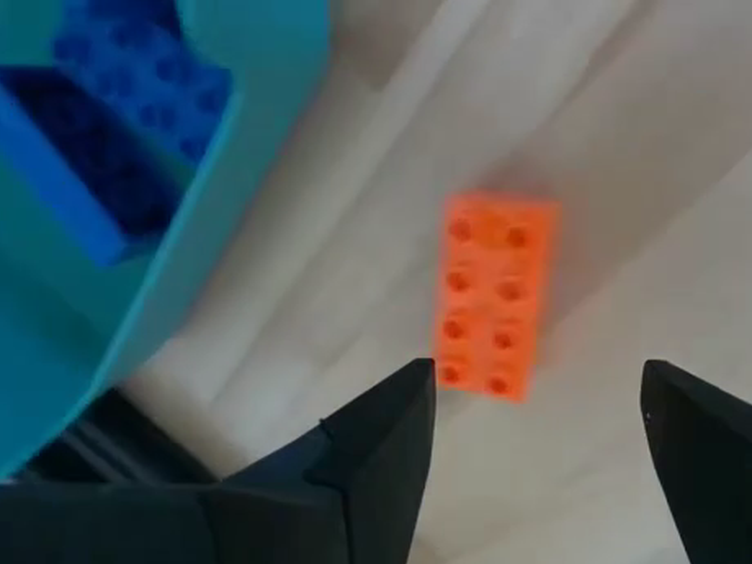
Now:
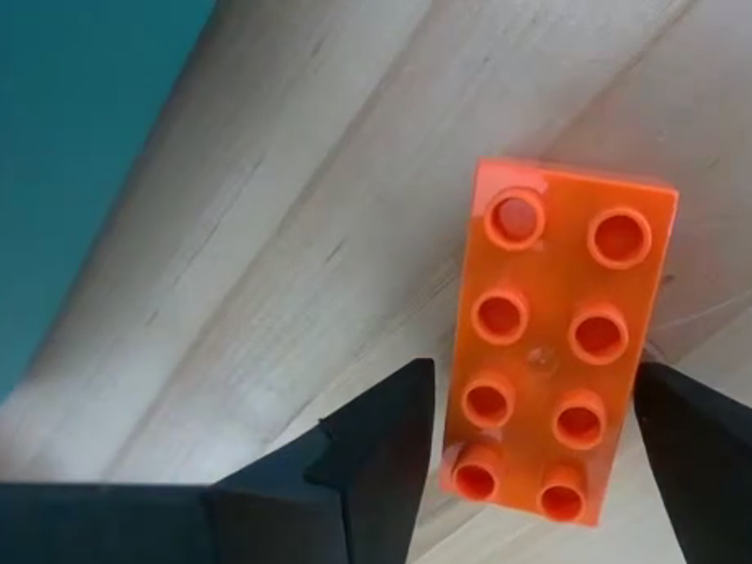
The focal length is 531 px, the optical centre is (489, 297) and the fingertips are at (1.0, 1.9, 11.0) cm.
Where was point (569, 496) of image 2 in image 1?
[503, 382]
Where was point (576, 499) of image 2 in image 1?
[507, 384]
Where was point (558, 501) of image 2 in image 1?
[496, 385]
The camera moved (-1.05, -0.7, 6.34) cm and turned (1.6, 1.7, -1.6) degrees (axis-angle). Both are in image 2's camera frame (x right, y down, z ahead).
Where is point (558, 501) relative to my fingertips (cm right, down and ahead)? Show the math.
Match in image 1: (496, 385)
Lens distortion: small
Corrected for the turn = (496, 385) rotated by (-1.6, -1.7, 1.6) degrees = (478, 400)
Parallax in y = 400 - 501 = -101 px
Pixels from centre = 400 - 297 = 103 px
Depth = (focal length × move down - pixels from centre × move ahead) / parallax = (531 × (-0.7) - 103 × 6.34) / (-101) = (-371.7 - 653.02) / (-101) = -1024.72 / (-101) = 10.1 cm
Right of the camera = (x - centre x) × depth / focal length = (558 - 489) × 10.1 / 531 = 1.3 cm
Down from the camera = (y - centre y) × depth / focal length = (501 - 297) × 10.1 / 531 = 3.9 cm
From the fingertips = (right, down, depth) - fingertips = (1.3, 3.9, 10.1) - (1.0, 1.9, 11.0) = (0.3, 2.0, -0.9) cm
Between the fingers? maybe
